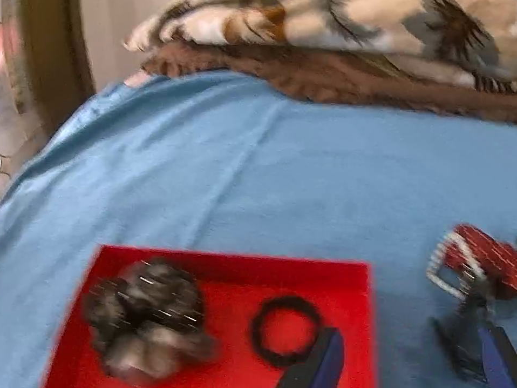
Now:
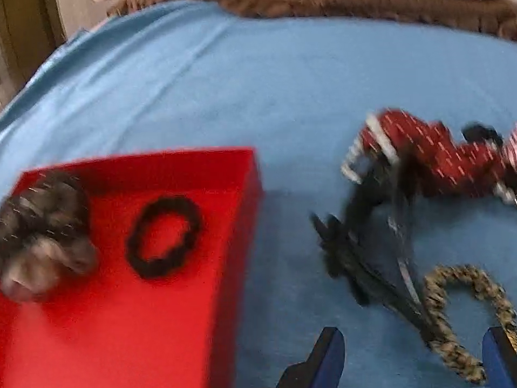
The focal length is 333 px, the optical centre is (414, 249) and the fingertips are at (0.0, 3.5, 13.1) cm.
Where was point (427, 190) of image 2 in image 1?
[499, 294]
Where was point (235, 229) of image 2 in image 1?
[365, 332]
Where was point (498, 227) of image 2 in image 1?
out of view
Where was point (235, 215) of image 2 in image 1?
[364, 321]
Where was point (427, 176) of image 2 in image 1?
[504, 287]
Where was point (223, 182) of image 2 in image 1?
[341, 289]
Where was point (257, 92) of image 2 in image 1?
[333, 189]
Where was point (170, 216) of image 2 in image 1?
[289, 314]
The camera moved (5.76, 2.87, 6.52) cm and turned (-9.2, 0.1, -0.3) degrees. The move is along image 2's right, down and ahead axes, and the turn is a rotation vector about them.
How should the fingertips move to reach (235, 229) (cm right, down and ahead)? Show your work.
Same point in image 1: (365, 332)
Lens distortion: too large to triangulate
Depth ≈ 14.3 cm
Right of the camera ≈ -8.6 cm
Down from the camera ≈ -0.9 cm
From the fingertips = (right, down, depth) - fingertips = (-8.6, -0.9, 14.3) - (0.0, 3.5, 13.1) = (-8.6, -4.4, 1.2) cm
Between the fingers? no
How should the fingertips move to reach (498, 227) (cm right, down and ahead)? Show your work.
Same point in image 1: out of view, so can't triangulate
Depth ≈ 20.6 cm
Right of the camera = (x - centre x) * depth / focal length = (498 - 414) * 20.6 / 333 = 5.2 cm
Down from the camera = (y - centre y) * depth / focal length = (227 - 249) * 20.6 / 333 = -1.4 cm
From the fingertips = (right, down, depth) - fingertips = (5.2, -1.4, 20.6) - (0.0, 3.5, 13.1) = (5.2, -4.9, 7.5) cm
Between the fingers? no
